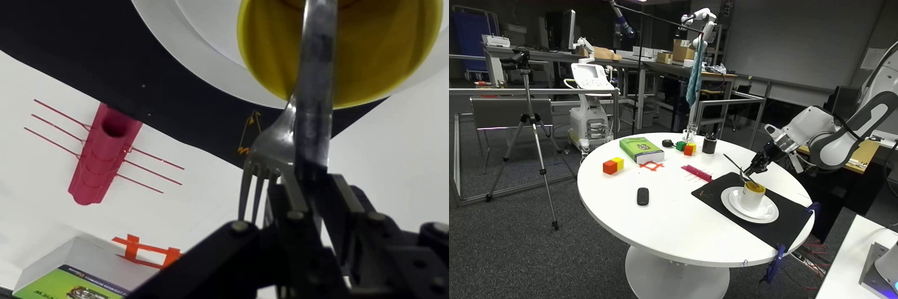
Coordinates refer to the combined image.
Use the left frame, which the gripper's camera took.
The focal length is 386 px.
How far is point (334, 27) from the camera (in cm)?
15.7
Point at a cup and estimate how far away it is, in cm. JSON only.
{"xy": [381, 46], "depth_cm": 19.7}
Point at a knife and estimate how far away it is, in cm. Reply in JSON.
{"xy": [318, 63], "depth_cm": 15.6}
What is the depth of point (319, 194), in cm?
16.4
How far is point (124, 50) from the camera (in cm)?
31.7
